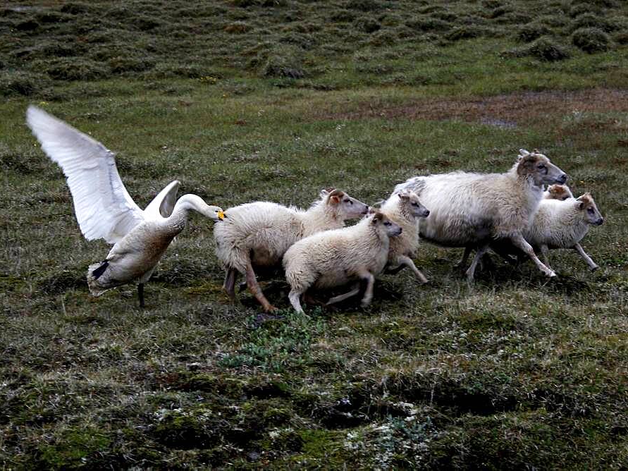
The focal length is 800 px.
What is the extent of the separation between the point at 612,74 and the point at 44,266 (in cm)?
2052

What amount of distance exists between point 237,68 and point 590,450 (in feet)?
77.4

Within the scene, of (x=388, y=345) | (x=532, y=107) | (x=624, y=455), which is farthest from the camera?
(x=532, y=107)

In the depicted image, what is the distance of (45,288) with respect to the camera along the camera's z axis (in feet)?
31.4

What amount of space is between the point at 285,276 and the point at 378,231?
45.4 inches

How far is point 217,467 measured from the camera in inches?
218

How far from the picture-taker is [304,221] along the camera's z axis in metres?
9.44

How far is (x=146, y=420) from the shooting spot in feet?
19.2

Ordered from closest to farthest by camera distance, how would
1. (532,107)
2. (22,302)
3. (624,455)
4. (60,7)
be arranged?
(624,455) → (22,302) → (532,107) → (60,7)

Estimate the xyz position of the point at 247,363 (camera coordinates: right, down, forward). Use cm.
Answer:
(-57, 109, 679)

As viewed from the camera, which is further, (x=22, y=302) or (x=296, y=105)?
(x=296, y=105)

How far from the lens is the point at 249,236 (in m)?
8.82

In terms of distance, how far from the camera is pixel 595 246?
11.1 metres

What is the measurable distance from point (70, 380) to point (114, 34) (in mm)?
26624

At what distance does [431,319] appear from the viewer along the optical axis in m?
7.66

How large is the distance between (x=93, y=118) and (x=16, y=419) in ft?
54.4

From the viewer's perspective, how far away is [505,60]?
88.6ft

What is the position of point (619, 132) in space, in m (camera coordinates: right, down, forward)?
(7.10, -2.39, 18.44)

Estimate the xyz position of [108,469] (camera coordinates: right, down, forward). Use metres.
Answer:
(-1.40, 1.59, 5.44)

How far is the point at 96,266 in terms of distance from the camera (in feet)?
29.6

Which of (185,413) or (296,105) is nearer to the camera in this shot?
(185,413)

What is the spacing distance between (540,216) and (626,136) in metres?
8.98

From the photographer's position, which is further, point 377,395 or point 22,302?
point 22,302
